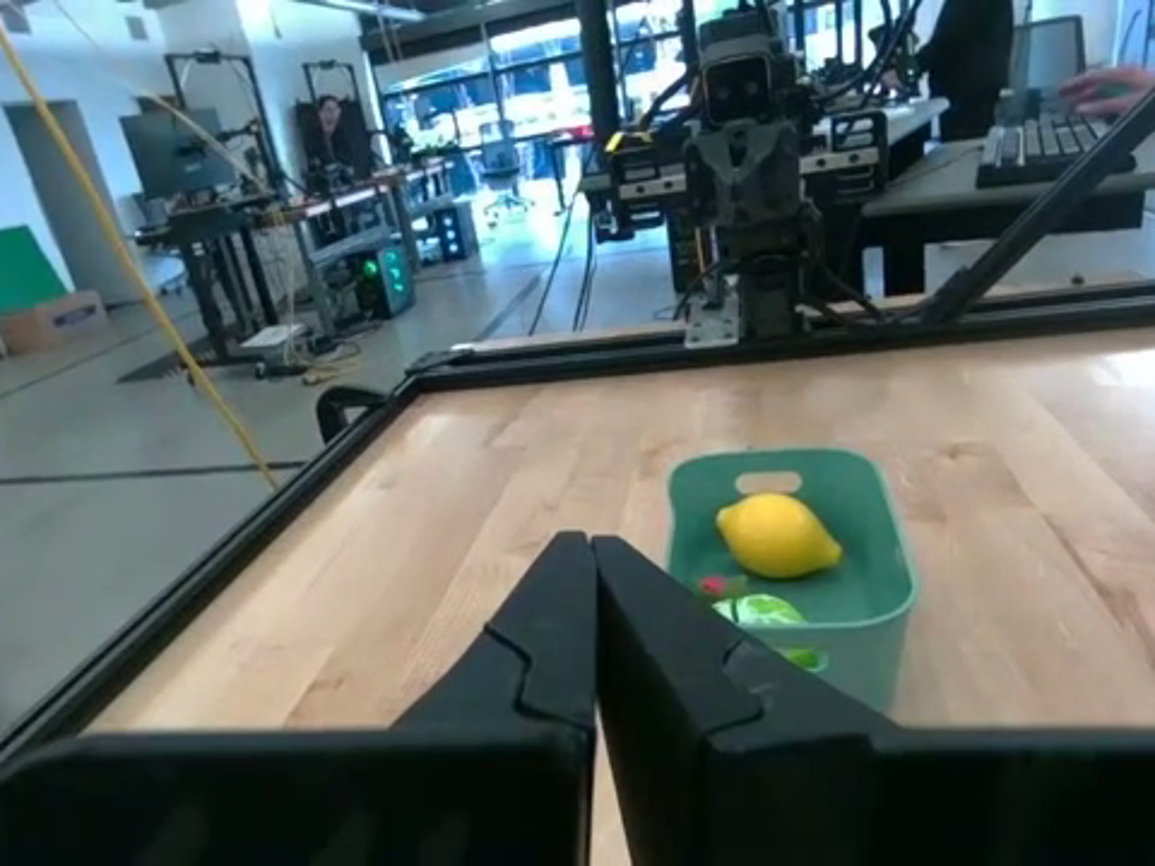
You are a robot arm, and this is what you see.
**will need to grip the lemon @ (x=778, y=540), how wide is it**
The lemon @ (x=778, y=540): about 4.4 cm.

